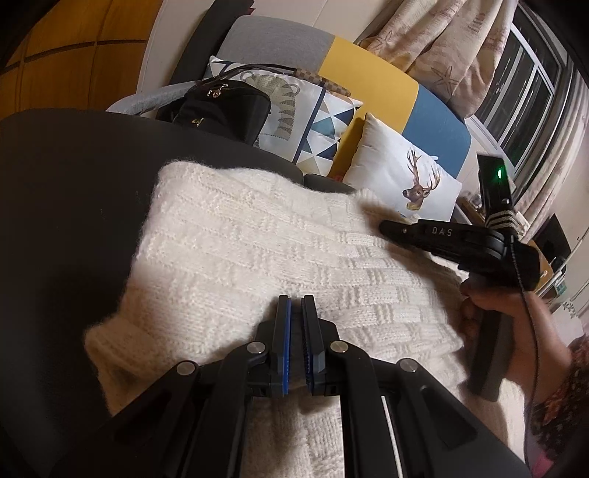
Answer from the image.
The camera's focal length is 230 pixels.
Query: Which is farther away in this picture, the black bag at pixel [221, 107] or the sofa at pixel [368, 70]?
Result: The sofa
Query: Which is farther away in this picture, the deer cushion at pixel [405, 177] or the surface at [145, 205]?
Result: The deer cushion at pixel [405, 177]
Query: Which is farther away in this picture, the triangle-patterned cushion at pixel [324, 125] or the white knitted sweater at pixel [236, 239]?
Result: The triangle-patterned cushion
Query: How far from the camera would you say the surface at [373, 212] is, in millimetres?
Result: 236 mm
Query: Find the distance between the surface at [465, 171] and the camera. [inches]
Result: 39.7 in
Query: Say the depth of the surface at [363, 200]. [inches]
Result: 9.7 in
